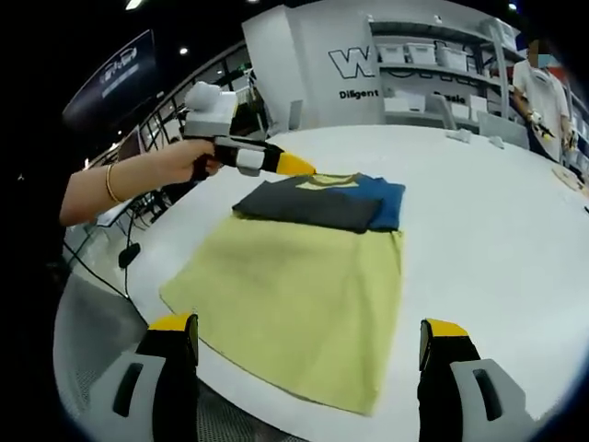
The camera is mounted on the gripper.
Camera-to-point <398, 382> range? Answer in a sentence.
It's 12.2 centimetres away.
Verify: point <285, 98> has smaller depth from the camera than point <445, 155>. True or false?
False
Out of point <407, 167> and point <428, 301>, which is closer in? Tell me briefly.
point <428, 301>
